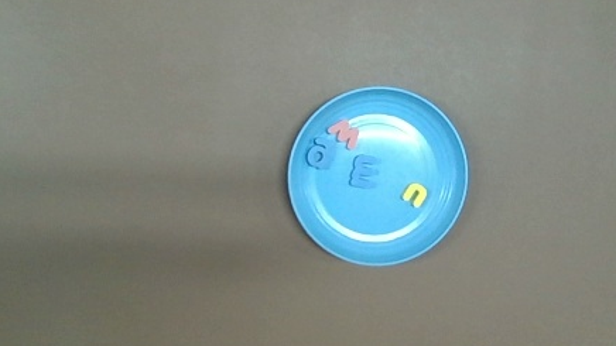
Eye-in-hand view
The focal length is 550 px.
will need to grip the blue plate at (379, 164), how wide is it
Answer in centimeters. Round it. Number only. 20
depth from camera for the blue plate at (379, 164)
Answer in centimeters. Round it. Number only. 61
